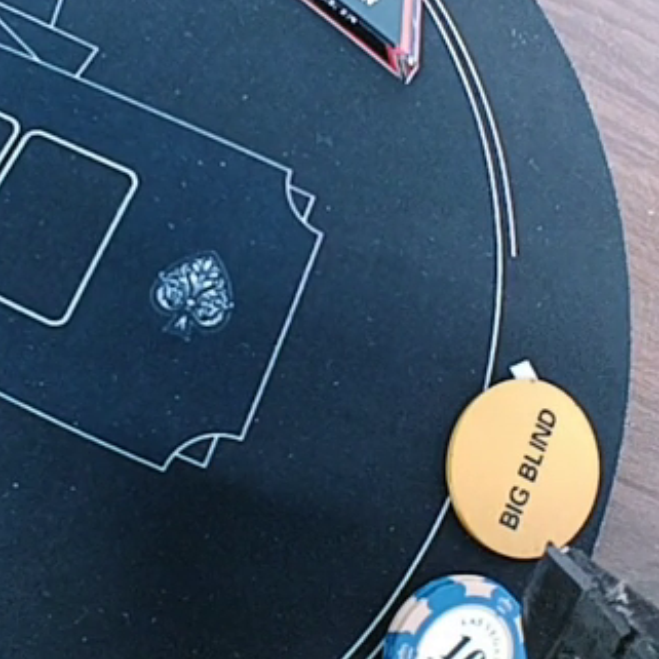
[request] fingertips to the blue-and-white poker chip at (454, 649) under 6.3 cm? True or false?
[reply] false
